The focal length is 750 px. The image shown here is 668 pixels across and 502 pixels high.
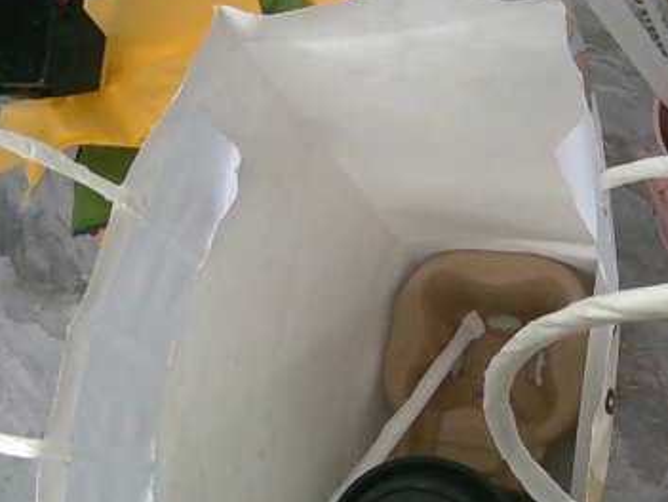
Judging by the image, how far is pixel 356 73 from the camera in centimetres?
25.8

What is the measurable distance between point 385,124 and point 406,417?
163mm

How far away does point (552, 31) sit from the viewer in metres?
0.20

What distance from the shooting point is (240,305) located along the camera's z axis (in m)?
0.29

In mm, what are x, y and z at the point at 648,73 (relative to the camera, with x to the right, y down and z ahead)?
(139, -79, 327)

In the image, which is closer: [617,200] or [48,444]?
[48,444]

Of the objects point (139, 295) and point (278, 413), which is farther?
point (278, 413)

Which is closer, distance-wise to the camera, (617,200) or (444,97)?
(444,97)

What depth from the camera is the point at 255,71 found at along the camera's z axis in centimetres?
26.0

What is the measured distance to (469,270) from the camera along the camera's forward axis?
1.369ft

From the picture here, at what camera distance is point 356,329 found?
0.39 meters

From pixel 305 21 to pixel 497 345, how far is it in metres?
0.25

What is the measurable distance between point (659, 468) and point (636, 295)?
344 mm

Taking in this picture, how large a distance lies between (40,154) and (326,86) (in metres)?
0.11

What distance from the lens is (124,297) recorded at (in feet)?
0.76

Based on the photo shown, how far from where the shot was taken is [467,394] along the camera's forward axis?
413mm

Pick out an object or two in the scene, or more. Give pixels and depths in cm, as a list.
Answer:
- wrapped straw [389, 436]: 37.2 cm
- brown carrier [488, 335]: 43.5 cm
- bag [294, 289]: 32.7 cm

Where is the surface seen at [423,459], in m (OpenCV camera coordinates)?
(0.037, 0.087, 0.311)
